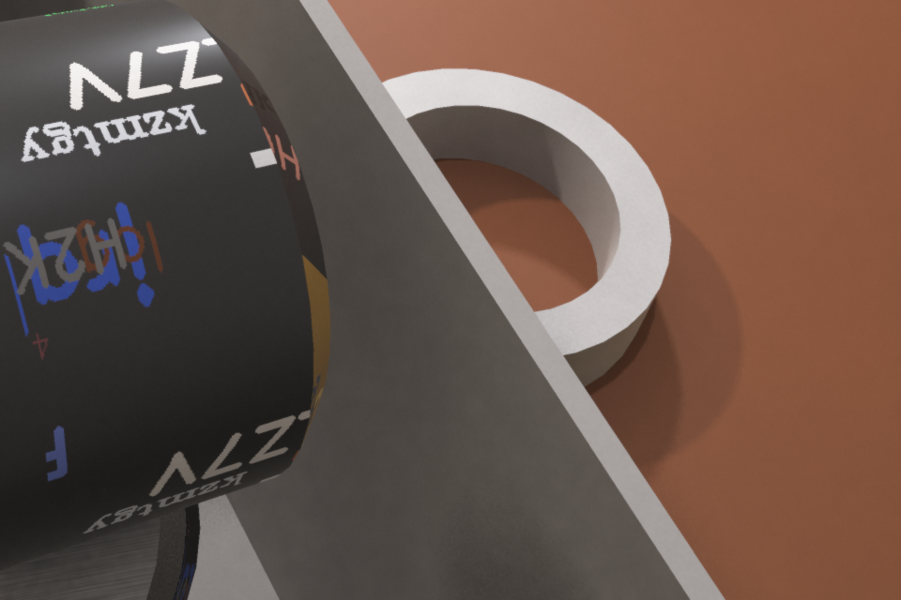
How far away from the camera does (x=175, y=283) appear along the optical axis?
20.0 centimetres

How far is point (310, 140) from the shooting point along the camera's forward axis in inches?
10.52

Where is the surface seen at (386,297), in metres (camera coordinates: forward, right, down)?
(0.259, -0.011, 0.000)

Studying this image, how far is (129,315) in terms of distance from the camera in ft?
0.645

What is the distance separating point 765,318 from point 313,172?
0.224 m

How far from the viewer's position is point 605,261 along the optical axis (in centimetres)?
44.7

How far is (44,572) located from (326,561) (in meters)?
0.081

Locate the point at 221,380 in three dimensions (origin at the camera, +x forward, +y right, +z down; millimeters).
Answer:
(207, -31, 11)

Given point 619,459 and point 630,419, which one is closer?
point 619,459

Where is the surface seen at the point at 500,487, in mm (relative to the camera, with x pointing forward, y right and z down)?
(242, 8, 30)

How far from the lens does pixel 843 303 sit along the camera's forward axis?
46.7 centimetres

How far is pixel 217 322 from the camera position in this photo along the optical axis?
0.667 ft

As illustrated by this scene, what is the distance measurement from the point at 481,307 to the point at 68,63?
6.9 cm

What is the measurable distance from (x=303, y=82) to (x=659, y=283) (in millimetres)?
187

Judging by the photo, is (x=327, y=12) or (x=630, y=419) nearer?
(x=327, y=12)

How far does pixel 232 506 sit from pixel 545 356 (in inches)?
7.14

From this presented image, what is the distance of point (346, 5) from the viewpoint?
502 mm

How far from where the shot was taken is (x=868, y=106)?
1.717 feet

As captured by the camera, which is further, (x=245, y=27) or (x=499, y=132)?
(x=499, y=132)

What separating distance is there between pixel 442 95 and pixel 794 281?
0.403ft

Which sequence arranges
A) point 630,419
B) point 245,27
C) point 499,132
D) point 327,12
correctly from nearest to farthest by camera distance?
1. point 327,12
2. point 245,27
3. point 630,419
4. point 499,132

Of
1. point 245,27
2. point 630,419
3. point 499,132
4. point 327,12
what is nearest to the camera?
point 327,12

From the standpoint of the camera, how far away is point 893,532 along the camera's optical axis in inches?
16.58
